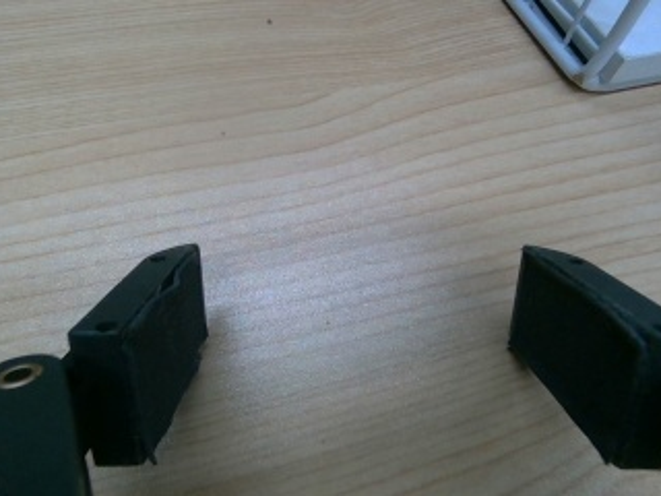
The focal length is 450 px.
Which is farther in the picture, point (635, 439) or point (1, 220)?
point (1, 220)

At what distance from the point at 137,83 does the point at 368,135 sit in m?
0.077

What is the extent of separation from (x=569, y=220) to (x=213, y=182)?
9.7 centimetres

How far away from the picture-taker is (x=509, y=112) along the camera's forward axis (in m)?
0.141

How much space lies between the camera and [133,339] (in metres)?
0.060

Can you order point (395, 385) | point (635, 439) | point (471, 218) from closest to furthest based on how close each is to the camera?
point (635, 439) → point (395, 385) → point (471, 218)

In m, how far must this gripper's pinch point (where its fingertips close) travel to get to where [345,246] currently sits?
0.008

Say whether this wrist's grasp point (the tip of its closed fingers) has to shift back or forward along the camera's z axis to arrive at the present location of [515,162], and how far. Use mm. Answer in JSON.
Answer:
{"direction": "forward", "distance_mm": 18}

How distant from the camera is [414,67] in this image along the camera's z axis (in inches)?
5.92

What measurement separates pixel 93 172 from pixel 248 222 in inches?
1.91

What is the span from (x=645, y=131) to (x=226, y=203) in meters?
0.128

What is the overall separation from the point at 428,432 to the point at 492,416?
1.4 centimetres

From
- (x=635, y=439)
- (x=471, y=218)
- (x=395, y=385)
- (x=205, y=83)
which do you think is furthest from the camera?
(x=205, y=83)

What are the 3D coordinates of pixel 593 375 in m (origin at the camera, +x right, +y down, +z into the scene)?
(0.041, 0.020, 0.072)

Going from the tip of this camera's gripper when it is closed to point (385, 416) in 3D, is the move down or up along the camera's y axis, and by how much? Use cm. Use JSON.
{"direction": "down", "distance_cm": 2.8}

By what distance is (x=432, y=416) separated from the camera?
0.096 metres

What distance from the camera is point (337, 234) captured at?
0.117 metres

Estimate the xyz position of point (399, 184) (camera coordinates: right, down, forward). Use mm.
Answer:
(19, -18, 126)

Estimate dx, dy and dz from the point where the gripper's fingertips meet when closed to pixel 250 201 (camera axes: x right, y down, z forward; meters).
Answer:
(-0.027, -0.020, 0.008)

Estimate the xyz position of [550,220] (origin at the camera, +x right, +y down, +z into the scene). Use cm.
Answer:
(5.9, -0.7, 12.2)

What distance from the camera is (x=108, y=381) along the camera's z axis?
0.060m

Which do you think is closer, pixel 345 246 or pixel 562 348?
pixel 562 348

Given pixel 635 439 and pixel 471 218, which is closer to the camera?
pixel 635 439

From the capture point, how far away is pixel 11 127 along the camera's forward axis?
13.2cm

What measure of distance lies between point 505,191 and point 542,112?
0.035m

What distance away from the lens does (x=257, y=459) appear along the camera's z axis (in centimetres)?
9.1

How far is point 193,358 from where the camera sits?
3.27 inches
